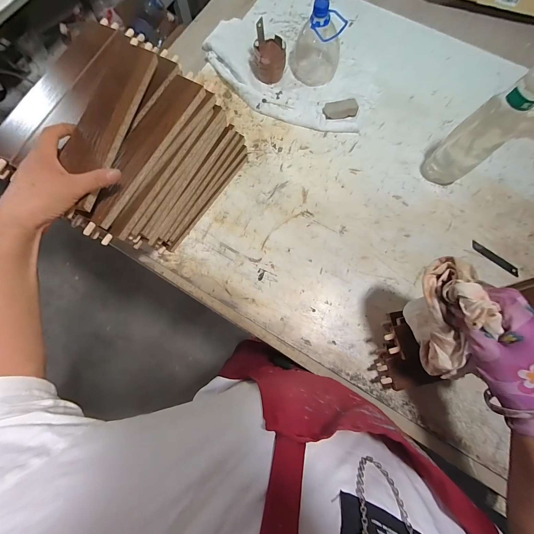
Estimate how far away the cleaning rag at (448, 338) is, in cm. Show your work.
Edge pixels: (440, 257), (497, 339)
True size ~ 13.1 cm
Size in pixels = sqrt((497 - 440)**2 + (339 - 257)**2) = 100 px
Focal length ~ 270 px
Distance from the camera = focal length * true size / size in pixels = 270 * 13.1 / 100 = 35.4 cm
